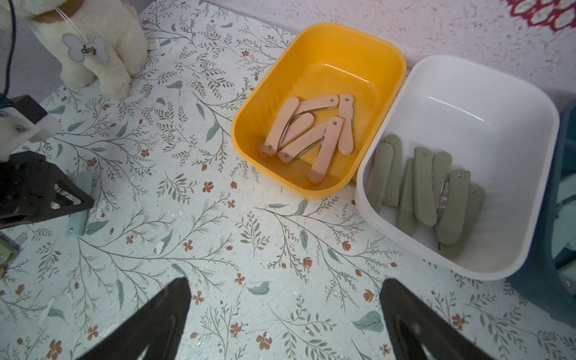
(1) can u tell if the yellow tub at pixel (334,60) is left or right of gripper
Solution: right
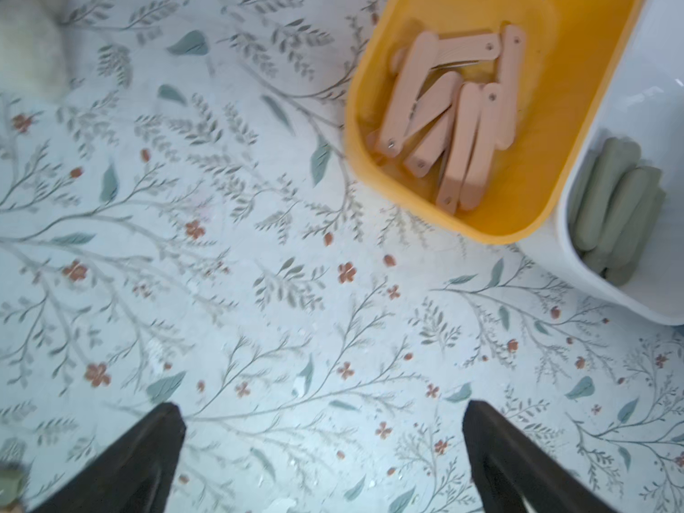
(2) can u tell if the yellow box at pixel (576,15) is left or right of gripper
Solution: right
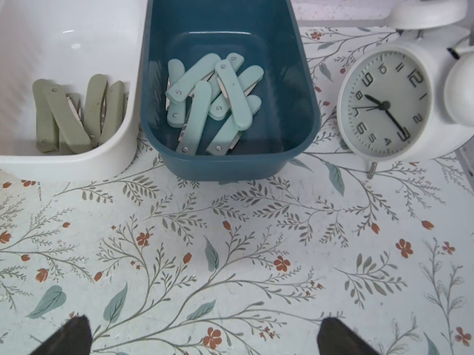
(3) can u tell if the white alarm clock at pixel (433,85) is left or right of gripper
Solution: right
